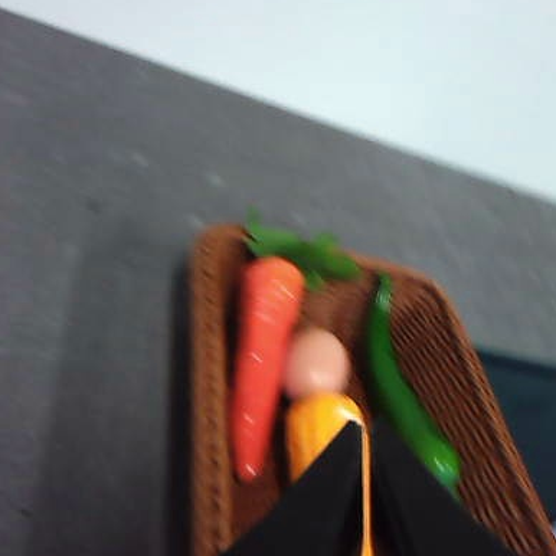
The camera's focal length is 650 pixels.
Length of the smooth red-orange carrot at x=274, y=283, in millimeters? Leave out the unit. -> 140
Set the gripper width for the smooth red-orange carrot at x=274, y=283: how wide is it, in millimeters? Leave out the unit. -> 28
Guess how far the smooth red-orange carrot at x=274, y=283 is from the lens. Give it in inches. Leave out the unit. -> 16
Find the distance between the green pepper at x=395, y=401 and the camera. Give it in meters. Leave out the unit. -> 0.43
